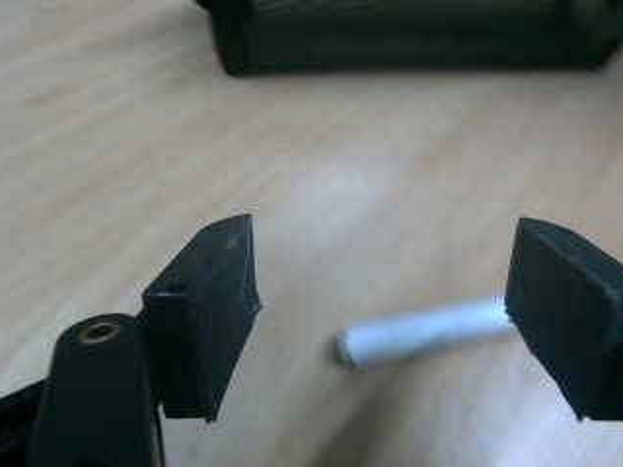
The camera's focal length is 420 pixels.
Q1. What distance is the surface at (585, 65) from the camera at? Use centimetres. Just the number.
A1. 20.7

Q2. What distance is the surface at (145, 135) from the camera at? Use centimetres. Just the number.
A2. 18.7

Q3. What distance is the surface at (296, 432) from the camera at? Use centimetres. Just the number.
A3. 12.4

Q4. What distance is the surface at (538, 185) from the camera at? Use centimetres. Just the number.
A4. 17.2

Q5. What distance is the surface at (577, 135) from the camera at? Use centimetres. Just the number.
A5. 18.8

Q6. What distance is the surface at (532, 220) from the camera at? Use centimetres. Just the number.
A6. 9.0

